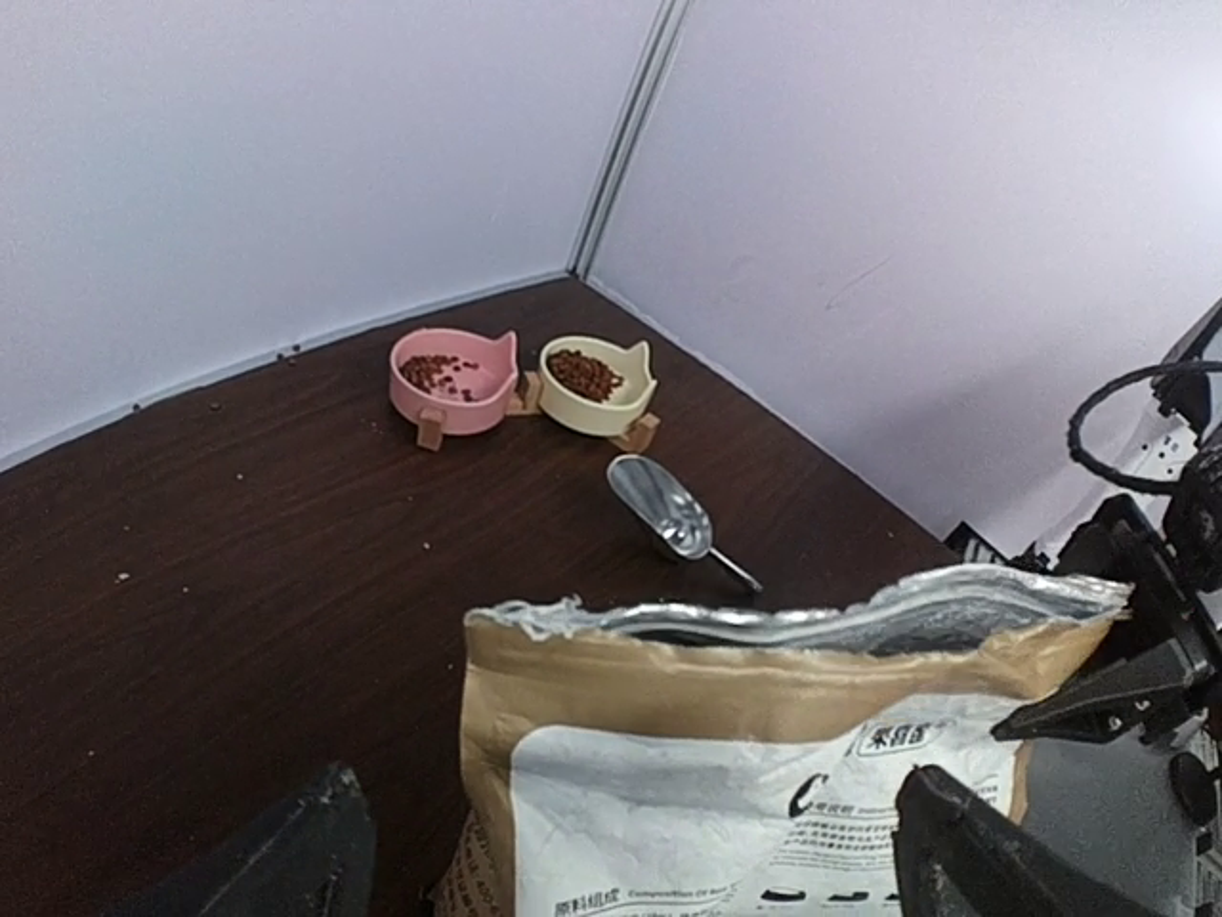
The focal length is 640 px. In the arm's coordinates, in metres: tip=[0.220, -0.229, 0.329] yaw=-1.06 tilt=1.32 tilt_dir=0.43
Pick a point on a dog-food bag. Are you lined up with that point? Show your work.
Dog-food bag: at (673, 759)
Where the gripper would land if lowered straight down: (543, 900)
Gap right in the picture ≈ 0.021 m
Gap up in the picture ≈ 0.028 m
Picture right, in the arm's axes = (cos(yaw), sin(yaw)) = (cos(-1.06), sin(-1.06)) = (0.489, -0.872)
Picture up, in the arm's axes = (-sin(yaw), cos(yaw)) = (0.872, 0.489)
Move = gap right * picture right + gap up * picture up = 0.021 * (0.489, -0.872) + 0.028 * (0.872, 0.489) = (0.035, -0.005) m
Goal = tip + move = (0.220, -0.229) + (0.035, -0.005) = (0.255, -0.234) m
Distance to move = sqrt(0.035^2 + (-0.005)^2) = 0.035 m
Lined up (within 0.02 m)? 0.035 >= 0.02, so no
